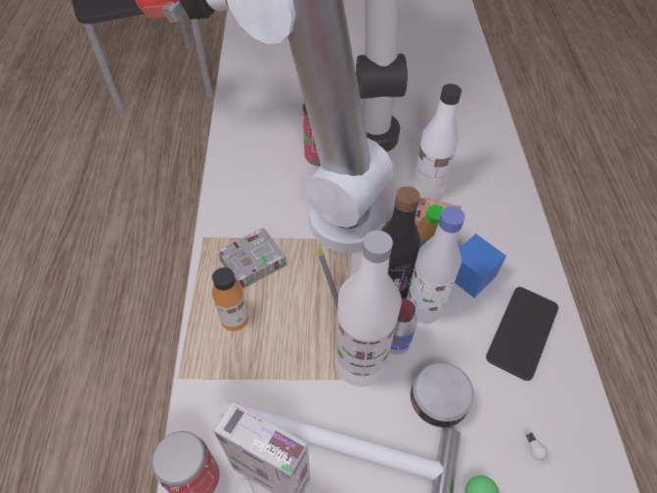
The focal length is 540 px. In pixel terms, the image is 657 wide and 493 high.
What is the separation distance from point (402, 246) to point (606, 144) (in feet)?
6.341

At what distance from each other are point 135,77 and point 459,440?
229.8 cm

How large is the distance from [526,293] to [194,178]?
61.22 inches

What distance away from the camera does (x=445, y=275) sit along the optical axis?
72.2 cm

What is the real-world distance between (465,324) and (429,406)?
166 mm

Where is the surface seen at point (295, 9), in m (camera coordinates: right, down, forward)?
(-0.038, -0.277, 0.628)

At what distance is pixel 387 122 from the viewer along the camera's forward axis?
102.0 cm

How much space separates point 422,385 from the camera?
2.424 feet

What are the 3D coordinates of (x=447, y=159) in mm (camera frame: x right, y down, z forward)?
(198, -144, 890)

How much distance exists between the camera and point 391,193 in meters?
0.992

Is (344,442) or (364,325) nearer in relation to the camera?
(364,325)

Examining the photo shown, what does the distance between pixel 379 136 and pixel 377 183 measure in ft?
0.747

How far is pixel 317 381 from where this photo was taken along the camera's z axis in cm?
77.8

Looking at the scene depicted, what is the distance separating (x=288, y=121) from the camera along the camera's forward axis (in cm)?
110.2

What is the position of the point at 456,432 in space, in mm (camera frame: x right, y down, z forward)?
(170, 248, 711)

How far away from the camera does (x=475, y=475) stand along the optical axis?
2.308 ft

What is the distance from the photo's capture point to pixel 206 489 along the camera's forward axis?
659mm

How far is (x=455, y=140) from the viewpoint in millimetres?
866

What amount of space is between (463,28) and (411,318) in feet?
2.905
